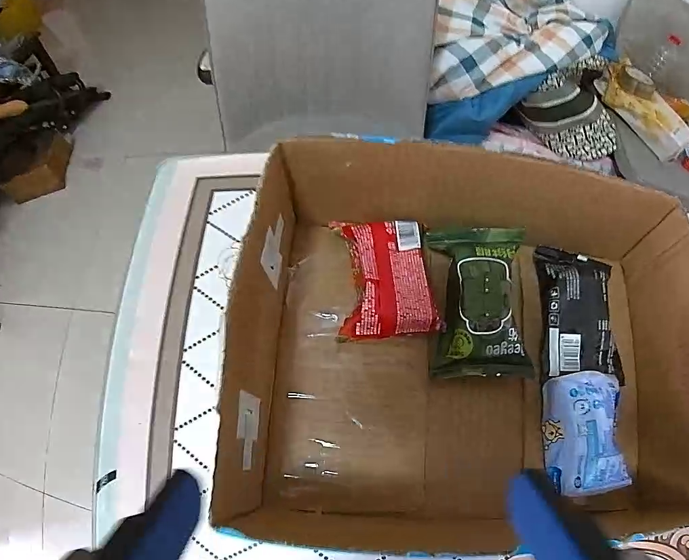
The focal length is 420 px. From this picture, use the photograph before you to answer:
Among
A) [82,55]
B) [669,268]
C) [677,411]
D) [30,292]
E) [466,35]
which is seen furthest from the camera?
[82,55]

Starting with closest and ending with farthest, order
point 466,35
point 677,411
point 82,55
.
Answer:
1. point 677,411
2. point 466,35
3. point 82,55

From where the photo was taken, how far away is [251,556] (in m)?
0.258

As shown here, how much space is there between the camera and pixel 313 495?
0.268 metres

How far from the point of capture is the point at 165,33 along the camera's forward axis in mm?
1678

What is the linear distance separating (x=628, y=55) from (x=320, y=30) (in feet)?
2.593

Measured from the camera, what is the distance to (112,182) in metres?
1.287

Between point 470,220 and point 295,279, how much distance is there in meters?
0.150

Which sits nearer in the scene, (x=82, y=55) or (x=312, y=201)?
(x=312, y=201)

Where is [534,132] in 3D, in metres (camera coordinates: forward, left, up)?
(0.876, -0.442, 0.368)

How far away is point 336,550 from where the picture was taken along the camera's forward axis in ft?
0.545

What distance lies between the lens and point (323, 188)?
312mm

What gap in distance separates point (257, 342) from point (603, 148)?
37.11 inches

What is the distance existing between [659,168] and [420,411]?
3.050ft

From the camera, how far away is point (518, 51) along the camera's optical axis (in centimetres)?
69.4

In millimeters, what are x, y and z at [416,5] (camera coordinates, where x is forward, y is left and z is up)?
(557, -109, 450)

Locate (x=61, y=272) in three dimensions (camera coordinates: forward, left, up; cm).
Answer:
(115.6, 93.8, 6.8)

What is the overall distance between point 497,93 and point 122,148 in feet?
4.218

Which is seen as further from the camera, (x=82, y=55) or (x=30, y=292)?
(x=82, y=55)

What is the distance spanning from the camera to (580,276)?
30.7 centimetres

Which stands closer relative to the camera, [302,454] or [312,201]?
[302,454]

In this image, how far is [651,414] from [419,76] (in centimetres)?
62.1

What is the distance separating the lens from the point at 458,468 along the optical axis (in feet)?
0.900
